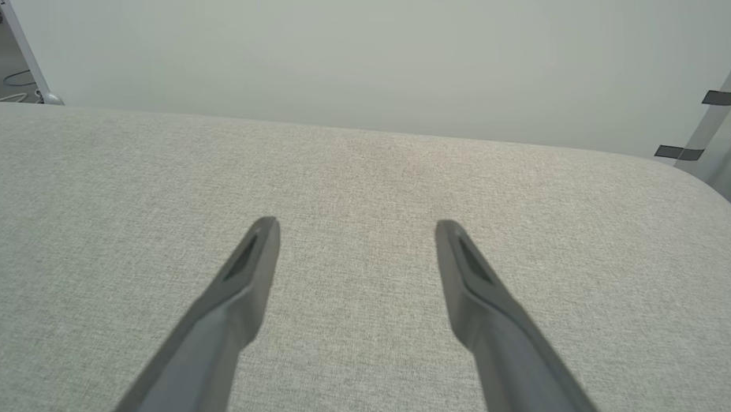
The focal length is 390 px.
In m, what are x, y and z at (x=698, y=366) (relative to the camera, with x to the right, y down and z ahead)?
(0.202, 0.098, 0.241)

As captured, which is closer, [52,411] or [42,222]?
[52,411]

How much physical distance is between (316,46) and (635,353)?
550 mm

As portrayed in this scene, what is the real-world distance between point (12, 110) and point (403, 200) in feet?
1.71

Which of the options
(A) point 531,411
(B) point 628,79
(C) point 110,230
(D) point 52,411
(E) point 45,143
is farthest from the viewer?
(B) point 628,79

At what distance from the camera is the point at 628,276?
292 millimetres

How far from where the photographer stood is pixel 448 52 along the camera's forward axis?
0.57 meters

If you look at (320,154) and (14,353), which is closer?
(14,353)

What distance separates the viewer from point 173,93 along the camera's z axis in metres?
0.70

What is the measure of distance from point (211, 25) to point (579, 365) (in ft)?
2.15

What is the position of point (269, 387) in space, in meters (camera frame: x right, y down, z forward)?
(-0.052, 0.098, 0.208)

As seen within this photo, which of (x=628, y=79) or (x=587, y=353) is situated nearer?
(x=587, y=353)

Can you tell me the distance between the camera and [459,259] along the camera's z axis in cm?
9.1

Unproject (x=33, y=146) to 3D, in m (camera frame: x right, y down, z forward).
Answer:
(-0.346, -0.062, 0.374)

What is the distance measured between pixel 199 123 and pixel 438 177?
0.29 meters

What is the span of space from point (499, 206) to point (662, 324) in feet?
0.45

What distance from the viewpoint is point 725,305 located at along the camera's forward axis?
28.1 centimetres

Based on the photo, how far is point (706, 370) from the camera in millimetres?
240

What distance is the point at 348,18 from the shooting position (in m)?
0.56

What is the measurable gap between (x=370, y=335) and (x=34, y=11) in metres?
0.85

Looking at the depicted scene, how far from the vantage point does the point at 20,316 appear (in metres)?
0.23

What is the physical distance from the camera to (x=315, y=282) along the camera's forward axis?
262 mm

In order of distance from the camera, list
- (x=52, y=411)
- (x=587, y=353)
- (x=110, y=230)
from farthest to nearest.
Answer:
1. (x=110, y=230)
2. (x=587, y=353)
3. (x=52, y=411)
